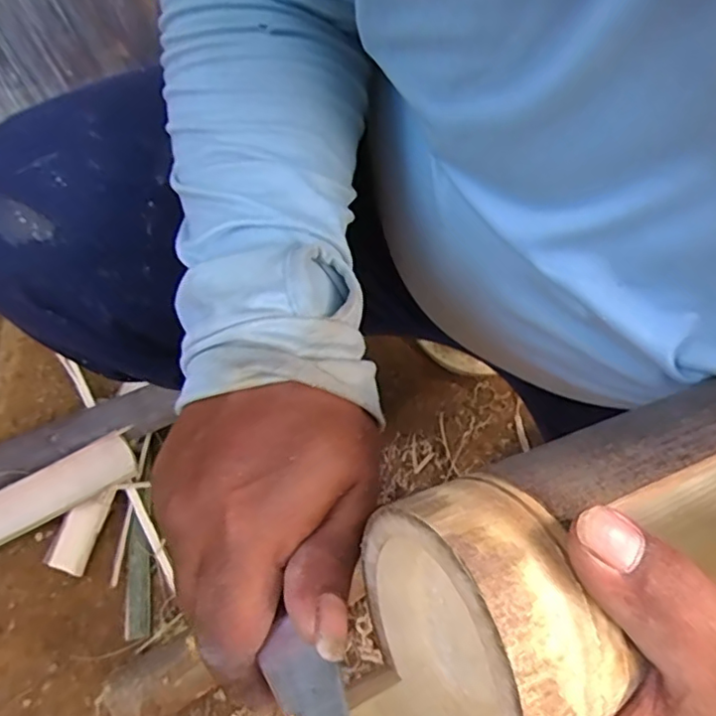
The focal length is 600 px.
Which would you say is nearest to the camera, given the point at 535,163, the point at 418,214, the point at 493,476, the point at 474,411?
the point at 493,476

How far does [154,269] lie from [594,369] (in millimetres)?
251

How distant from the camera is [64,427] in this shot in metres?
0.82

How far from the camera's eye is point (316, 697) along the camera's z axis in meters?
0.18

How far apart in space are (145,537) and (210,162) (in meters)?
0.64

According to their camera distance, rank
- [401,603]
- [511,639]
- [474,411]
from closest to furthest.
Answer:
[511,639], [401,603], [474,411]

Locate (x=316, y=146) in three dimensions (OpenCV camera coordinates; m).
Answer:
(-0.018, -0.094, 0.272)

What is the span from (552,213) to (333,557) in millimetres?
159

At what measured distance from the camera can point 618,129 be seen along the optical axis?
0.20 m

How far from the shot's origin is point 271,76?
270 mm

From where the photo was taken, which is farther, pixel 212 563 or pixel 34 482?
pixel 34 482

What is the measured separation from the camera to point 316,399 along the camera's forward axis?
0.23 meters

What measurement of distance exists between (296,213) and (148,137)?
13.7cm

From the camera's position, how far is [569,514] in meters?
0.16

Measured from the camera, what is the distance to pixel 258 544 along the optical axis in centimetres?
19.8

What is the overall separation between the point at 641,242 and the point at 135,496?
0.73m

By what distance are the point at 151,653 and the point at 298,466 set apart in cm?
61.4

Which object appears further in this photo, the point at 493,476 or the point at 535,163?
the point at 535,163

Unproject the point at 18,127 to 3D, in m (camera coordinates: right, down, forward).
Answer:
(-0.193, -0.131, 0.355)

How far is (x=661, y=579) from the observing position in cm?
14.0

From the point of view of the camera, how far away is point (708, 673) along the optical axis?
144mm

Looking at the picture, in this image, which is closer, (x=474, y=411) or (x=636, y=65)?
(x=636, y=65)

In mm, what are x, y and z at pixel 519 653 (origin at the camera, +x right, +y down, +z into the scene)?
(38, 70, 138)
